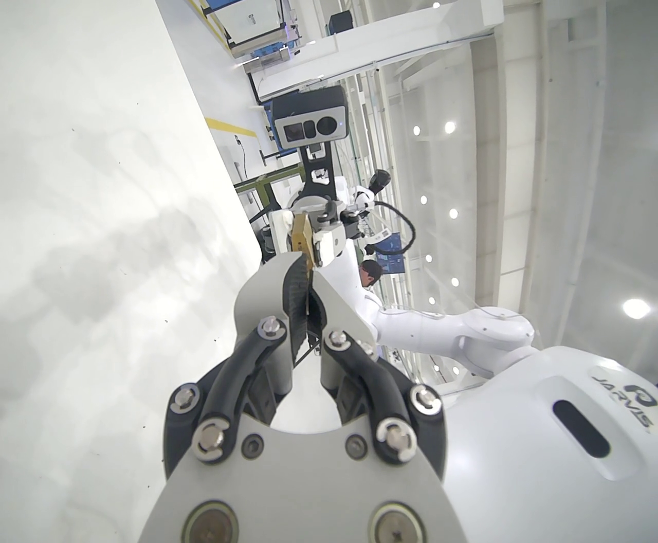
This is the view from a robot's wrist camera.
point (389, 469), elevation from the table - 7.3in
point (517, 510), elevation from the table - 12.0in
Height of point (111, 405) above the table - 0.0in
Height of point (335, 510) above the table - 6.8in
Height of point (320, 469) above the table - 6.7in
